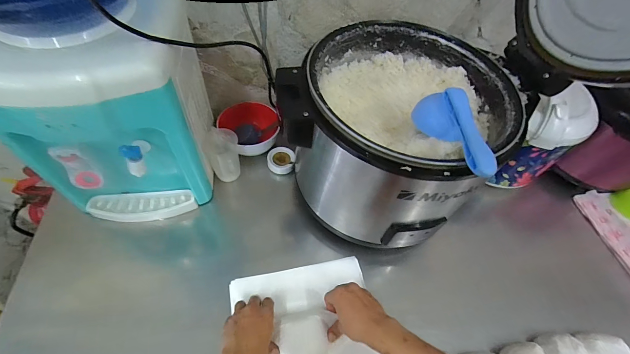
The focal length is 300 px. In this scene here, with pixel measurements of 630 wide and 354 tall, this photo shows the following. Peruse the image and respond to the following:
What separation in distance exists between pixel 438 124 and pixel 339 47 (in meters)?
0.239

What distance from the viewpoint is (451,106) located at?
1.447 ft

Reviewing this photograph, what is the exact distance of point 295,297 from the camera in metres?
0.576

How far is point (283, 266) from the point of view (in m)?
0.933

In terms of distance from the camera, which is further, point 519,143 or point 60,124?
point 519,143

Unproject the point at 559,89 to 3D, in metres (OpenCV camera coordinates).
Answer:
(0.420, -0.150, 0.511)

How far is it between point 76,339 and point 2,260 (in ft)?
2.575

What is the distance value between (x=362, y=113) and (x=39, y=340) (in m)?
0.696

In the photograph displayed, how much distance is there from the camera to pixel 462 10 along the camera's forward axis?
0.642 m

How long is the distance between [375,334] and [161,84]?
0.466 m

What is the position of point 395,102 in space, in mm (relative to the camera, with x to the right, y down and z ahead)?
(161, -149, 595)

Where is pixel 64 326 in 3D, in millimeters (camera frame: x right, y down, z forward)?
(-449, 268, 531)

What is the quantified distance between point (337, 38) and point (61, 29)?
0.414 meters

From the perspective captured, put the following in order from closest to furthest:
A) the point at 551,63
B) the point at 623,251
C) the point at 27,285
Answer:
the point at 551,63, the point at 27,285, the point at 623,251

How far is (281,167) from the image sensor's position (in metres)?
0.726

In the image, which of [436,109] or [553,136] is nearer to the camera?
[436,109]

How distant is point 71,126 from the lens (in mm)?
400

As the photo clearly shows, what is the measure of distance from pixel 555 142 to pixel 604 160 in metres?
0.230

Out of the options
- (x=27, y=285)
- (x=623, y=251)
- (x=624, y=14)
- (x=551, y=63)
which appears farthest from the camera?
(x=623, y=251)

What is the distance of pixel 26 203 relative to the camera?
2.714 ft

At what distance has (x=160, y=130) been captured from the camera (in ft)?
1.532

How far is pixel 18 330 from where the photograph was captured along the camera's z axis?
1.656 feet

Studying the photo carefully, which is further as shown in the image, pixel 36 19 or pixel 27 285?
pixel 27 285
